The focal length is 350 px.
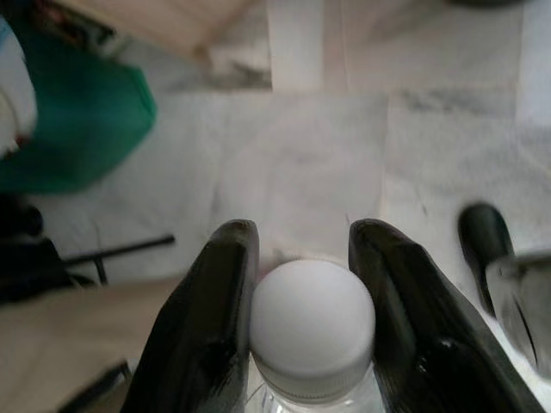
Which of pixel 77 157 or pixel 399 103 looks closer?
pixel 399 103

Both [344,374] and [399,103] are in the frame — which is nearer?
[344,374]

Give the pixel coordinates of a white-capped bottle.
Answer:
[312,332]

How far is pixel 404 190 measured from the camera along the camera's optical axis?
628mm

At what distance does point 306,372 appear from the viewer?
66mm

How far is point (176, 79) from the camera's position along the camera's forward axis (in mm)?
837

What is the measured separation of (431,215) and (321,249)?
0.702 ft

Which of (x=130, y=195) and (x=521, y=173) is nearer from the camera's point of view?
(x=521, y=173)

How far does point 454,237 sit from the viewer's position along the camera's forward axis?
23.52 inches

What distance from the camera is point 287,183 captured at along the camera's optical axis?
2.373 feet

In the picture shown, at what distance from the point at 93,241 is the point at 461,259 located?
911 millimetres

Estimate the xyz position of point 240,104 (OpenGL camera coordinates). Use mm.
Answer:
(-84, 219, -769)

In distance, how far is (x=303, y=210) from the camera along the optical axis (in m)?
0.710

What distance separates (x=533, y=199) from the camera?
1.806 ft

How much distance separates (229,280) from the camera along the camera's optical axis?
67 millimetres

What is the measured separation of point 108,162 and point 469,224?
0.828m

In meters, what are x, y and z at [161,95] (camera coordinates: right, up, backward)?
(-0.289, 0.267, -0.856)

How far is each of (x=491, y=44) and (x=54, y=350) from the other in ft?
2.392
